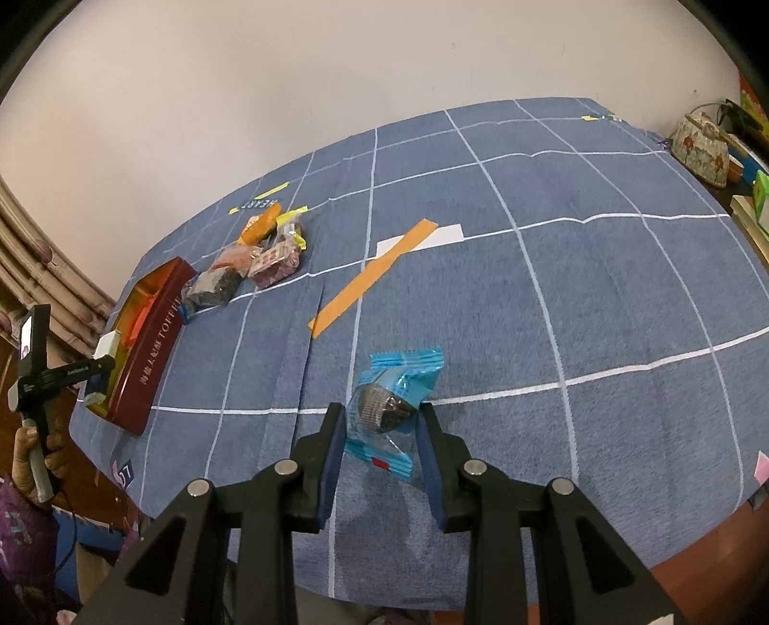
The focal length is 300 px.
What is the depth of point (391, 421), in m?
0.108
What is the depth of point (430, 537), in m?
0.119
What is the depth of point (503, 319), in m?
0.170
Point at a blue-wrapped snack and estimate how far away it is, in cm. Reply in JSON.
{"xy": [388, 393], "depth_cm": 11.1}
